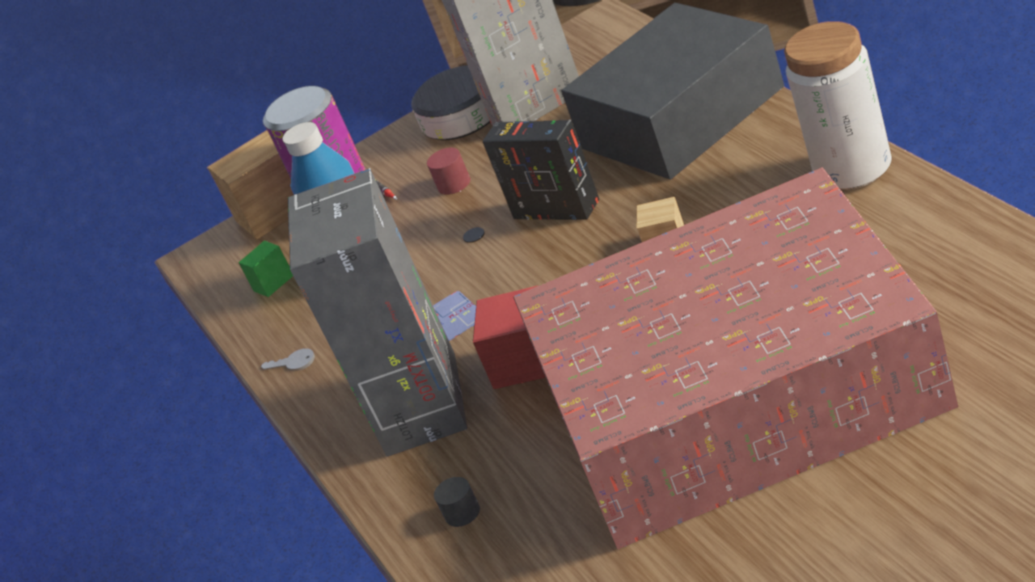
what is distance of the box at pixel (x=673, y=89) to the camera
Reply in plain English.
About 1.43 m.
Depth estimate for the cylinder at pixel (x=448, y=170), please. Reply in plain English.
Somewhere near 1.52 m.
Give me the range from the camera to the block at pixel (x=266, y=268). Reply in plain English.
Close to 1.49 m.
